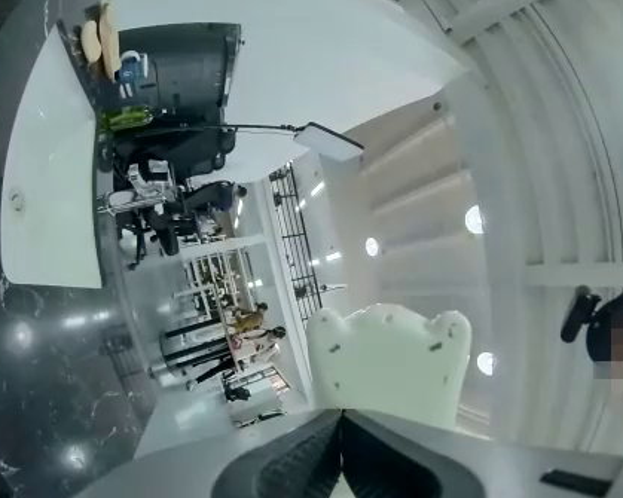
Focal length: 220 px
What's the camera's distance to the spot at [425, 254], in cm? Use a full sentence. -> The camera sees the spot at [425, 254] at a depth of 565.6 cm.
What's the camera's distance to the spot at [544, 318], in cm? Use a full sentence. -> The camera sees the spot at [544, 318] at a depth of 108.5 cm.
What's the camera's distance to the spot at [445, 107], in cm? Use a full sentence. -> The camera sees the spot at [445, 107] at a depth of 460.7 cm.
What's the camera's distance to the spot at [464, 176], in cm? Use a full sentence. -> The camera sees the spot at [464, 176] at a depth of 449.0 cm.
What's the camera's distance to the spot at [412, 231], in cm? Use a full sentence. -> The camera sees the spot at [412, 231] at a depth of 601.4 cm.
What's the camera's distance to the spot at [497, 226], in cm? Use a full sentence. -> The camera sees the spot at [497, 226] at a depth of 124.5 cm.
